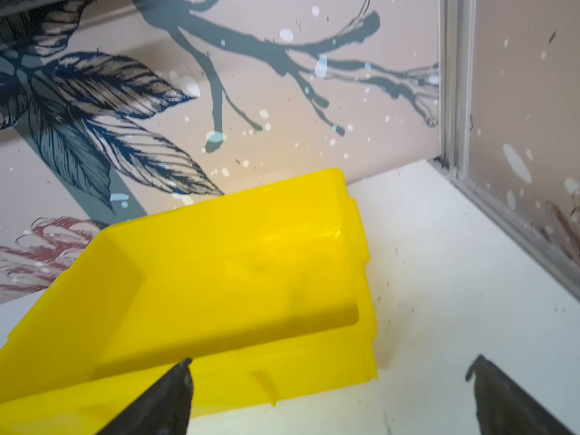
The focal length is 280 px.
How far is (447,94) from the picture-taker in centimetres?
44.5

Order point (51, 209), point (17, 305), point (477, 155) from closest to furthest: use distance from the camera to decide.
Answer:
1. point (477, 155)
2. point (51, 209)
3. point (17, 305)

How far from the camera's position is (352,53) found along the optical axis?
427 millimetres

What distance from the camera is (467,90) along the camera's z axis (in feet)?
1.382

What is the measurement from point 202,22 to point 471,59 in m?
0.395

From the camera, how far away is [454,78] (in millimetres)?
425

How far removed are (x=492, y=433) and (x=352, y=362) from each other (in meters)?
0.163

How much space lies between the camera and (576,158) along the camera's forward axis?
26.3cm

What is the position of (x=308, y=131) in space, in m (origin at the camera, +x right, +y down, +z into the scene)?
(0.037, -0.140, 0.491)

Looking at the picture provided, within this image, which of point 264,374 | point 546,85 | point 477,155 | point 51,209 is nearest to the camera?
point 264,374

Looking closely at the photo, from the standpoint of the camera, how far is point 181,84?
0.448m

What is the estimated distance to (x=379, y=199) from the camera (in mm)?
463

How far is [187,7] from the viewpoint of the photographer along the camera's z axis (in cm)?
39.7

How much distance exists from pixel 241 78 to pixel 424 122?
0.322 m

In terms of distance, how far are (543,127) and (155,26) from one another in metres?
0.511

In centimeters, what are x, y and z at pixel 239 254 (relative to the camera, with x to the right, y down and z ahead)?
(-7.3, 5.4, 46.3)

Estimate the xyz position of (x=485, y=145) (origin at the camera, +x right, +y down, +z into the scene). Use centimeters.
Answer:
(32.1, -11.1, 41.7)

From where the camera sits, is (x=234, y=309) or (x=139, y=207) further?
(x=139, y=207)

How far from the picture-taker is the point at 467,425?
0.703ft

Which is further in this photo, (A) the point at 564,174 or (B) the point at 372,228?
(B) the point at 372,228

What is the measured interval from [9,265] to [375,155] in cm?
67.4

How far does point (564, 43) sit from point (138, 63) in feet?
1.701

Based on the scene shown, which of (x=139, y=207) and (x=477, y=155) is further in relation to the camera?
(x=139, y=207)
